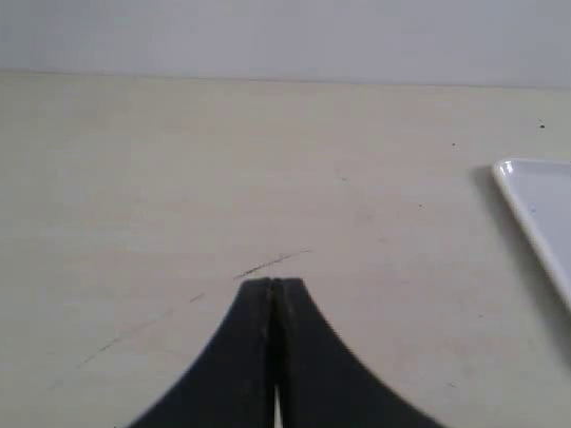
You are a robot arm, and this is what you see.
Next, the distance between point (338, 76) and point (529, 174). Use millimeters. Tell me briefly.
Measured point to point, point (338, 76) and point (529, 174) are 267mm apart.
What's the range from the camera to point (338, 76), in millimeters? Tell me briefly.
The distance between the lens and point (338, 76) is 666mm.
Is point (442, 76) less than 1000mm away from where the picture was taken? (yes/no)
yes
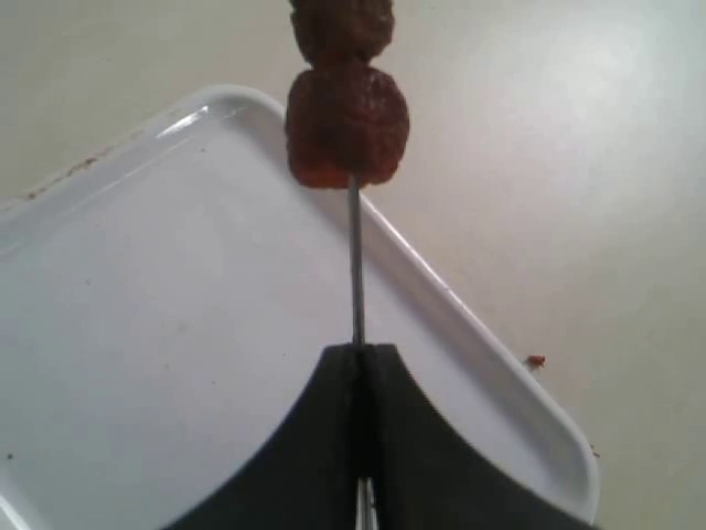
Next, the distance between point (699, 120) and point (45, 305). Use millimeters. Tell me briefly.
Measured point to point, point (699, 120) and point (45, 305) are 412mm apart.
What's the range from the camera to point (302, 18), in millimeters? Tell me briefly.
The distance between the lens and point (302, 18) is 111mm.
Is point (45, 305) less than 400mm away from where the picture was taken? (yes/no)
yes
